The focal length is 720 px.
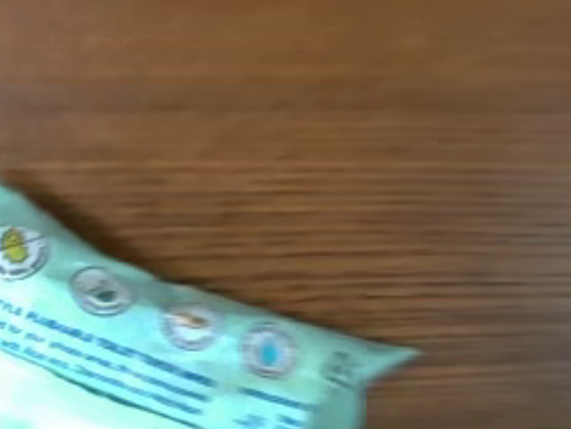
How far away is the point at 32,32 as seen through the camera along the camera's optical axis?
0.179 metres

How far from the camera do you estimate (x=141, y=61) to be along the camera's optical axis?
0.183m

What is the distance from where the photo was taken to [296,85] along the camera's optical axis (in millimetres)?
189

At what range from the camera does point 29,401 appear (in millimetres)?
146

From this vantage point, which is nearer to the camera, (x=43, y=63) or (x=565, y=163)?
(x=43, y=63)

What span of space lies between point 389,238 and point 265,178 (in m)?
0.036

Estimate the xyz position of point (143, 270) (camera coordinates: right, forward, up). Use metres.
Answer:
(-0.035, 0.178, -0.014)

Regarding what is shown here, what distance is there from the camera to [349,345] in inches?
7.03

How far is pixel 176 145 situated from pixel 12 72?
0.043 m

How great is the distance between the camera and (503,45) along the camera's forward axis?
0.656ft

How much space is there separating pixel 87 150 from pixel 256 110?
0.141 ft

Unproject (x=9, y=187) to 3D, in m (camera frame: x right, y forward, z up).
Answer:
(-0.066, 0.175, 0.006)

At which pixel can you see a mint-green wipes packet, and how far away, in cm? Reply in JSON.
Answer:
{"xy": [76, 405], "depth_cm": 14.7}

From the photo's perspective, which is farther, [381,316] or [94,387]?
[381,316]

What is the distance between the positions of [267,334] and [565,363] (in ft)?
0.293

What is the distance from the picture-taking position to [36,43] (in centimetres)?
17.9

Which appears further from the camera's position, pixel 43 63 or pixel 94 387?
pixel 43 63

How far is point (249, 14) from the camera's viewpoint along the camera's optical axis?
18.9 centimetres
